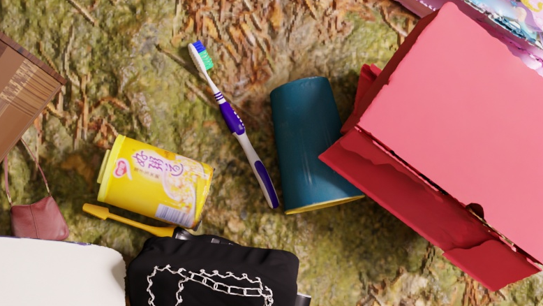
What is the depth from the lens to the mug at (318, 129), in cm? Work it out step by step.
Opposite edges: (291, 81), (325, 207)
Actual size across the view ≈ 12.8 cm
Size in pixels = √((325 - 291)² + (207 - 81)²) = 131 px
Focal length ≈ 640 px
Distance = focal length · actual size / size in pixels = 640 · 12.8 / 131 = 62.5 cm
